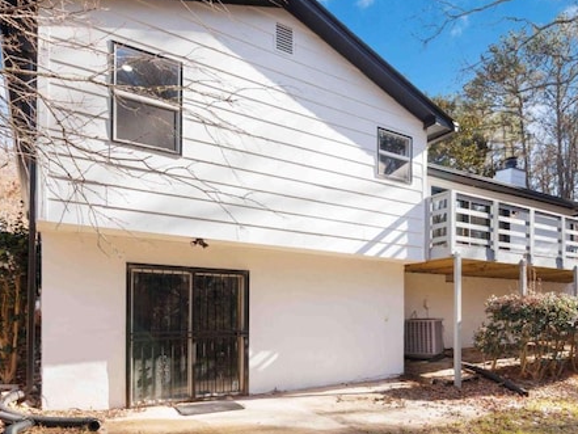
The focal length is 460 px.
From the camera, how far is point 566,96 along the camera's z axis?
21377mm

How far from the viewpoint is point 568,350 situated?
8.65 metres

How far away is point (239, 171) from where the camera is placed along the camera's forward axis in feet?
22.3

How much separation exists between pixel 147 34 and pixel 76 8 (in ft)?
2.88

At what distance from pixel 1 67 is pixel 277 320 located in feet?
19.4

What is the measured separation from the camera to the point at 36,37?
9.32ft

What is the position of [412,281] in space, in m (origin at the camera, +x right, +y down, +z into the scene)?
(3.12, 1.63, 11.61)

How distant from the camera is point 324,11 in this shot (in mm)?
7936

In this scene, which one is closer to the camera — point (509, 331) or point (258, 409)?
point (258, 409)

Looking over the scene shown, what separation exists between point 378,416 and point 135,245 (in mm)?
4109

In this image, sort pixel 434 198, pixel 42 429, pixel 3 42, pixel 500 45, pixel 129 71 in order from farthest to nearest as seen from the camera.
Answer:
1. pixel 500 45
2. pixel 434 198
3. pixel 129 71
4. pixel 42 429
5. pixel 3 42

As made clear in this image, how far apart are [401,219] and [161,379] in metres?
5.08

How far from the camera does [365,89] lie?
8733mm

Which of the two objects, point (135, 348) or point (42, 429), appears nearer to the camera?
point (42, 429)

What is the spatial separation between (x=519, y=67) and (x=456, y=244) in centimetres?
1350

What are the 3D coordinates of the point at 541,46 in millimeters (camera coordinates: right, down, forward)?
(9363, -6276, 17346)

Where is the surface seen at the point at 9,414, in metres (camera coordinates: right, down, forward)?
(-2.98, 2.12, 4.89)

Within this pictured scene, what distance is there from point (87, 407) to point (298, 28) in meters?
6.63

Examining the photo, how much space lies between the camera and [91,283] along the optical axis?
6.23m

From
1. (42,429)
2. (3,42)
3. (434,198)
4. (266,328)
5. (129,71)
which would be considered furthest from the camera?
(434,198)

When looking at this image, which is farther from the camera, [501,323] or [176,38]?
[501,323]

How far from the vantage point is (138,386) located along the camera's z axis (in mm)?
6451

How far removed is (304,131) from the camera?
301 inches
